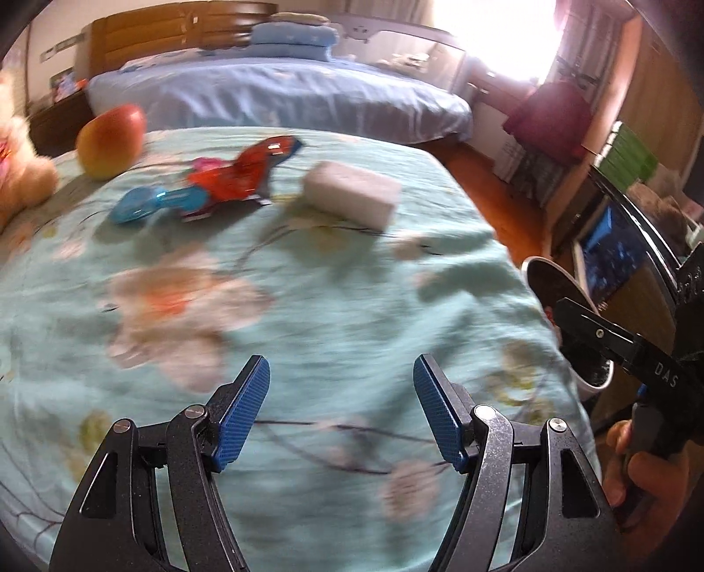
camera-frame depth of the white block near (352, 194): 8.0 inches
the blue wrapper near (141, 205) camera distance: 6.6 inches
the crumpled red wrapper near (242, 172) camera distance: 7.5 inches
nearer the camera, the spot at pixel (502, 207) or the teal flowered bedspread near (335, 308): the teal flowered bedspread near (335, 308)
